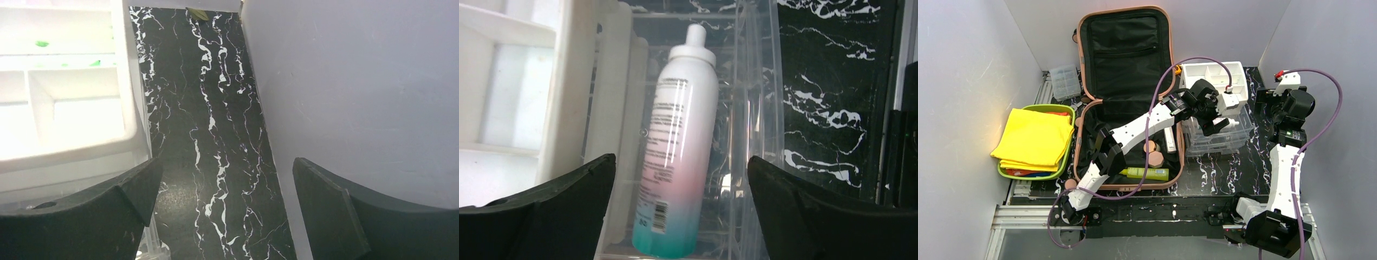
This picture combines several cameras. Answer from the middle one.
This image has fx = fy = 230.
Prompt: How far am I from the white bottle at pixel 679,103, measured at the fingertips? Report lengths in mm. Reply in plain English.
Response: Looks like 36 millimeters.

